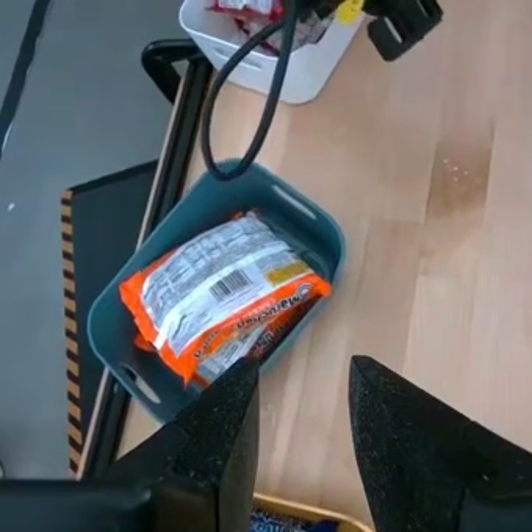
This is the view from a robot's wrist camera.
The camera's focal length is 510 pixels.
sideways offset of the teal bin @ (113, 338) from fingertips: 13.2 centimetres left
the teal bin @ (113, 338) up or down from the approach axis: down
